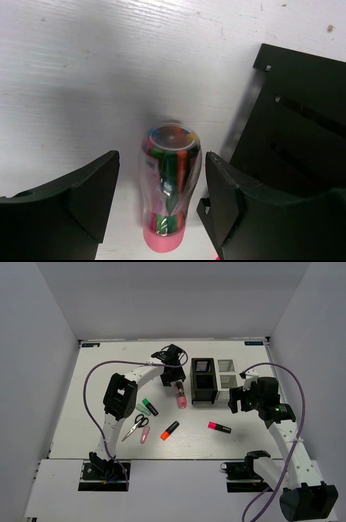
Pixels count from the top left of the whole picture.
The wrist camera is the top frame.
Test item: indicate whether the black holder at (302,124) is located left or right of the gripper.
Right.
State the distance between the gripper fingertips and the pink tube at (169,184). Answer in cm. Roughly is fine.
2 cm.
